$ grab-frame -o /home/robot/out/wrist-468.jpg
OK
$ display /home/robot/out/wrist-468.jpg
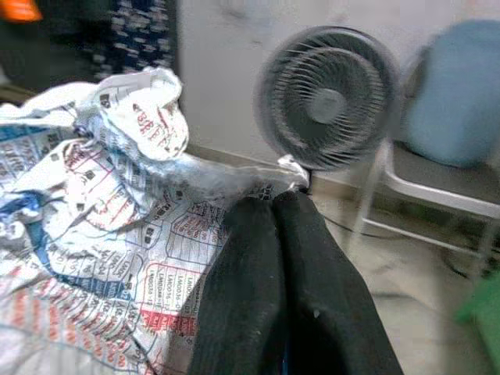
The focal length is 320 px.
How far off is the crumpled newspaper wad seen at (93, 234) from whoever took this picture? I'd estimate 10.3 centimeters.
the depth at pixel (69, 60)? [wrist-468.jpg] Close to 91.0 centimeters.
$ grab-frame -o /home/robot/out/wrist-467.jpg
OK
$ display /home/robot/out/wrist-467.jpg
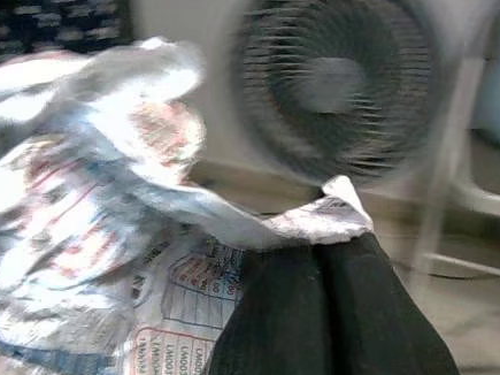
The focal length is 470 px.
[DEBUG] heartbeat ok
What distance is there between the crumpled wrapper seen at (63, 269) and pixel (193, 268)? Somewhere around 2.6 centimeters.
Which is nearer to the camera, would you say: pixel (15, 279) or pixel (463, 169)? Going with pixel (15, 279).
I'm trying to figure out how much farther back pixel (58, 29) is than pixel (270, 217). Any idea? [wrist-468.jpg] That's about 77.9 centimeters.
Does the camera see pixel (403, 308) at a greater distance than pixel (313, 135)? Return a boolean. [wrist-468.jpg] True
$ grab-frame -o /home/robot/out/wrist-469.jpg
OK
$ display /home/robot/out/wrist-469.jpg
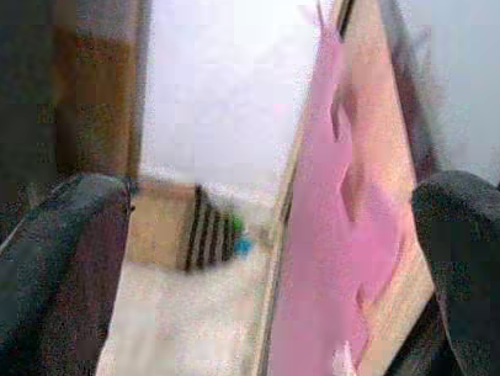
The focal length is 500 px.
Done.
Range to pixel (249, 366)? It's roughly 99.3 centimeters from the lens.
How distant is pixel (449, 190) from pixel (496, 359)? It's about 2.9 centimeters.
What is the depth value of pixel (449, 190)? Somewhere near 9.2 centimeters.
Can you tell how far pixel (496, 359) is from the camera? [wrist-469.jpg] Somewhere near 7.8 centimeters.
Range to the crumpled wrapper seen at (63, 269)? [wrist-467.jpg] Approximately 9.8 centimeters.
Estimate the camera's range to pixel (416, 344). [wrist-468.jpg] That's 89.4 centimeters.
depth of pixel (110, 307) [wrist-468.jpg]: 9.6 centimeters, roughly.
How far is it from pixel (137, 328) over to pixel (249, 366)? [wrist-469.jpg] approx 23.1 centimeters
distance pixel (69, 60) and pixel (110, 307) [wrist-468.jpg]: Looks like 102.2 centimeters.
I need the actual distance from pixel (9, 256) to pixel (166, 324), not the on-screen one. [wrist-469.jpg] 100.2 centimeters or so.
